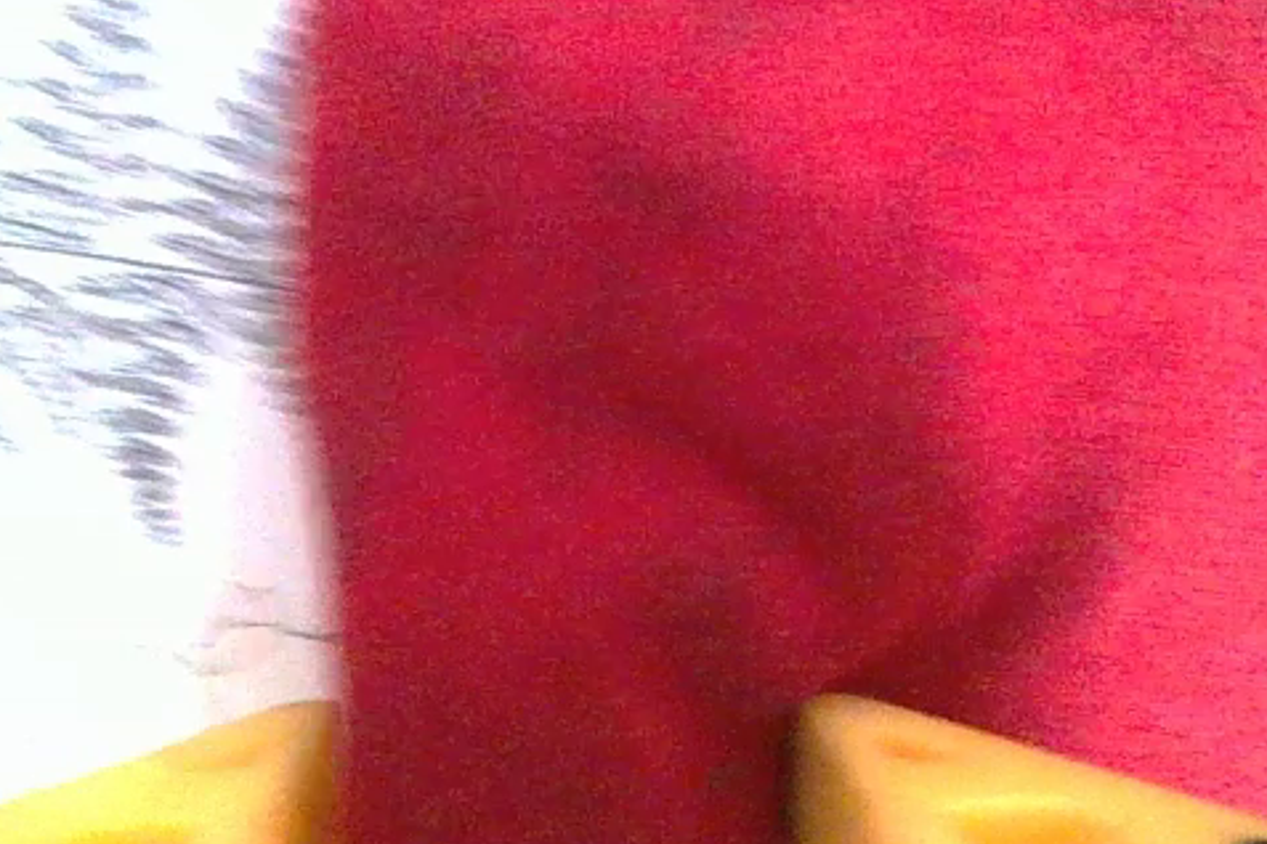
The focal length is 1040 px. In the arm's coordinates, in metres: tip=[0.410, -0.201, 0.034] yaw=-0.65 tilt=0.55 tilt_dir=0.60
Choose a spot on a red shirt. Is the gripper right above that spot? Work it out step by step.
Red shirt: at (838, 258)
Spot straight below the gripper: (573, 743)
Offset right in the image ≈ 0.028 m
Offset up in the image ≈ 0.045 m
Image right, in the arm's axes = (cos(yaw), sin(yaw)) = (cos(-0.65), sin(-0.65)) = (0.796, -0.605)
Image up, in the arm's axes = (-sin(yaw), cos(yaw)) = (0.605, 0.796)
Move = offset right · image right + offset up · image up = 0.028 · (0.796, -0.605) + 0.045 · (0.605, 0.796) = (0.050, 0.019) m
New position = tip + move = (0.410, -0.201) + (0.050, 0.019) = (0.460, -0.182) m
Length of the move = √(0.050² + 0.019²) = 0.053 m
Lined up (within 0.02 m)? 0.053 ≥ 0.02, so no
